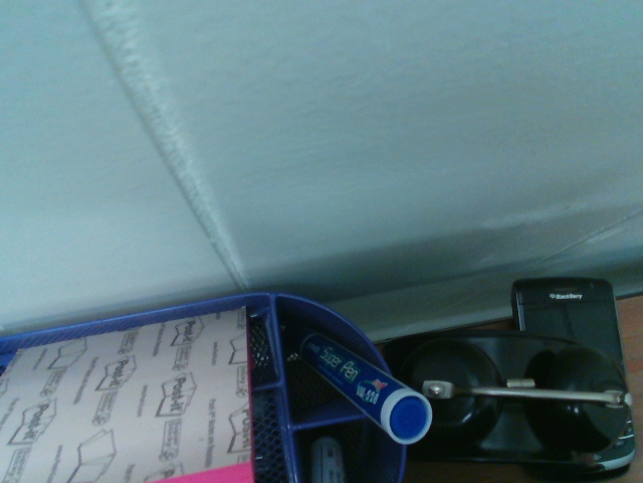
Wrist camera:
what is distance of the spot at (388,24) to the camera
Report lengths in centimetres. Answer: 9.3 cm
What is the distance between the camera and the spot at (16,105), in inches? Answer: 3.8 in
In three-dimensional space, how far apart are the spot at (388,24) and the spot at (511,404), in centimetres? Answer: 21.1 cm
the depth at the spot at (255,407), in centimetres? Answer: 25.8 cm
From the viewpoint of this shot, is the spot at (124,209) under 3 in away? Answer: No
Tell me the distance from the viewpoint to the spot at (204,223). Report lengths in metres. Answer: 0.167 m
